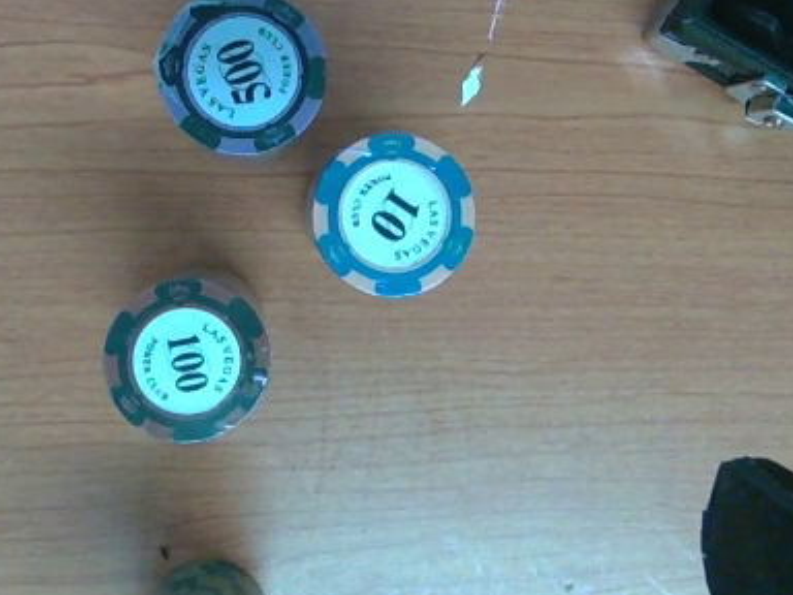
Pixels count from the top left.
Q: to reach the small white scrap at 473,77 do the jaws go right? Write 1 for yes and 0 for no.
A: 1
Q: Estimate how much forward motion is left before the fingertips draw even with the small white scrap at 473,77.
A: Approx. 7.4 inches
